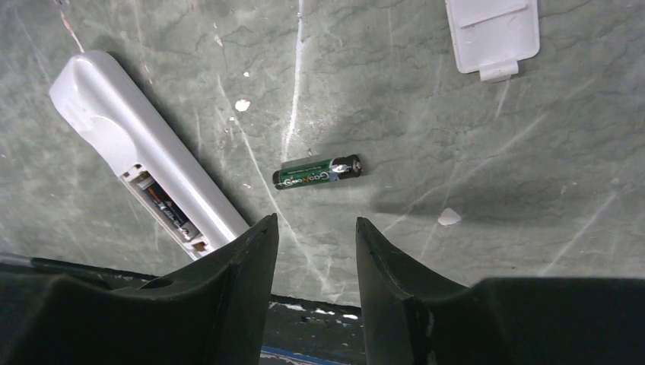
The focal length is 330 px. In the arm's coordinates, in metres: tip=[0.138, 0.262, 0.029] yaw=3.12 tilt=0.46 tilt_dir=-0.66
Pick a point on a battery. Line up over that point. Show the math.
Battery: pixel (337, 169)
Going straight down, the gripper lands at: (331, 198)
Offset right in the picture ~ 0.005 m
Offset up in the picture ~ 0.021 m
Picture right, in the arm's axes = (cos(yaw), sin(yaw)) = (cos(3.12), sin(3.12)) = (-1.000, 0.022)
Picture up, in the arm's axes = (-sin(yaw), cos(yaw)) = (-0.022, -1.000)
Move = offset right * picture right + offset up * picture up = 0.005 * (-1.000, 0.022) + 0.021 * (-0.022, -1.000) = (-0.005, -0.021) m
New position = tip + move = (0.138, 0.262) + (-0.005, -0.021) = (0.133, 0.241) m
Distance to move = sqrt((-0.005)**2 + (-0.021)**2) = 0.022 m
Lined up before moving (within 0.02 m)? 0.022 >= 0.02, so no
